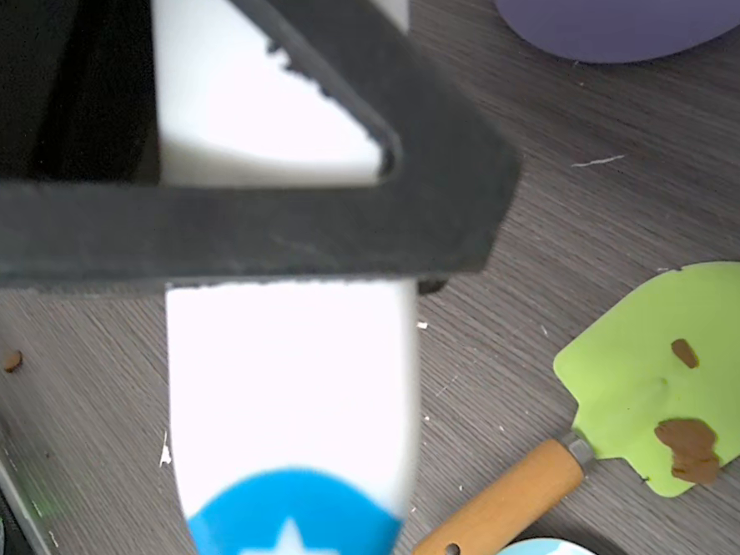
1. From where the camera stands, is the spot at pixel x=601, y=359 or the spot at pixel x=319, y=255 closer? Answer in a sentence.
It looks like the spot at pixel x=319, y=255 is nearer.
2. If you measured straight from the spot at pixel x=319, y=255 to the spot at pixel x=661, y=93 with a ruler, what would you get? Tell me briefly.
Just about 29.1 centimeters.
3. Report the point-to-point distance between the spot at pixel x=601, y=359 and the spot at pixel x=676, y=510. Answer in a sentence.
I'd say 6.4 centimeters.
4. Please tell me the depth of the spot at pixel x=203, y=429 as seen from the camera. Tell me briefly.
Somewhere near 7.1 centimeters.
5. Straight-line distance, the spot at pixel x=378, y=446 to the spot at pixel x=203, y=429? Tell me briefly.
Looks like 2.3 centimeters.
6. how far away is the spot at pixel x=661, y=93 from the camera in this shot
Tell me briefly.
Roughly 30.0 centimeters.
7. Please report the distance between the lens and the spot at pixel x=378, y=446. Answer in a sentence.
The spot at pixel x=378, y=446 sits about 7.2 centimeters away.
